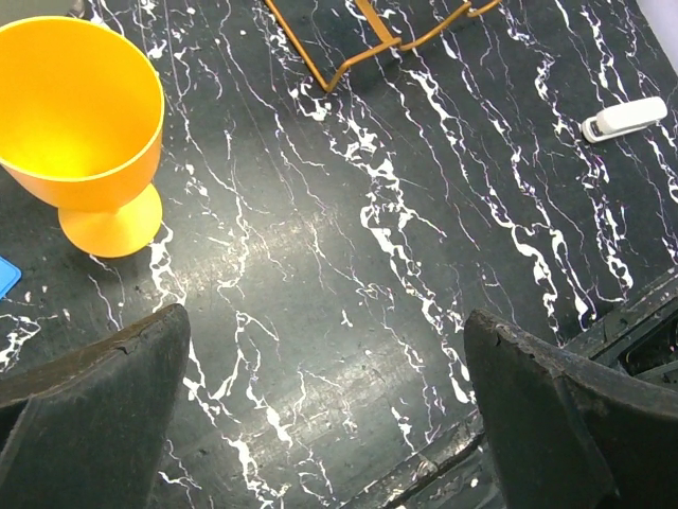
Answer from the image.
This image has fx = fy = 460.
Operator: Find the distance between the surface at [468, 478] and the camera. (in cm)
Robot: It's 41.1 centimeters away.
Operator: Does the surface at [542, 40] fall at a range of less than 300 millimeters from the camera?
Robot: nope
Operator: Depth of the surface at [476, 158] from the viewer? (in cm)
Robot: Its depth is about 48.7 centimeters.
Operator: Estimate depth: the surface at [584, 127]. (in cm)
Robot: Approximately 54.4 centimeters.
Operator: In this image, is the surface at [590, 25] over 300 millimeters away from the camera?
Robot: yep
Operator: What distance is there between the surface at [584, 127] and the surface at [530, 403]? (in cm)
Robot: About 54.1 centimeters, straight-line.
